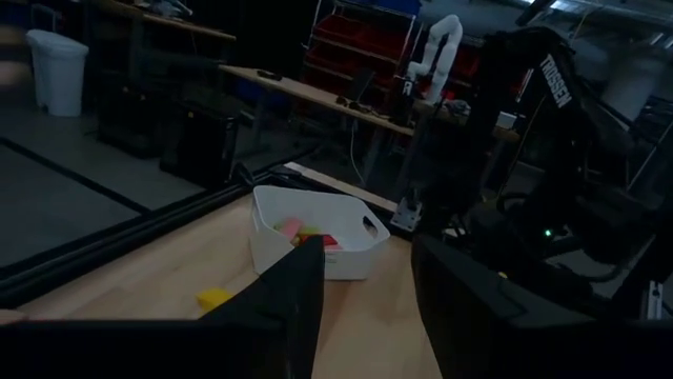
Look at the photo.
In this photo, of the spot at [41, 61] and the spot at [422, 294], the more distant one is the spot at [41, 61].
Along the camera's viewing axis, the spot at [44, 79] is 2.88 m out.
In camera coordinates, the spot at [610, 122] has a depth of 0.42 m.
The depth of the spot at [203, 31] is 3.49 m.
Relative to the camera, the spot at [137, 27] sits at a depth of 3.13 m.
